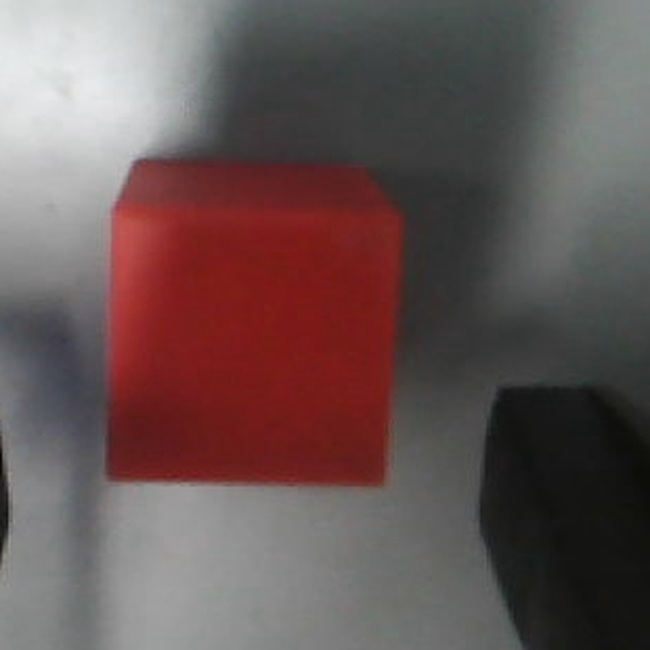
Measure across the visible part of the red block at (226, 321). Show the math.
Real span ≈ 3.6 cm
Opposite edges: (109, 319), (394, 326)
Apparent span = √((394 - 109)² + (326 - 319)²) = 285 px
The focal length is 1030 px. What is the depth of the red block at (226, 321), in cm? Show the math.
Depth = focal length · real span / apparent span = 1030 · 3.6 / 285 = 13.0 cm
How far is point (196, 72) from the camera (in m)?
0.159
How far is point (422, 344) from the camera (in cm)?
16.7
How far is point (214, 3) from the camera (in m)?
0.157
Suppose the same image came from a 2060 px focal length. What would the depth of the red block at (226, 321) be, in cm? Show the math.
Depth = focal length · real span / apparent span = 2060 · 3.6 / 285 = 26.0 cm
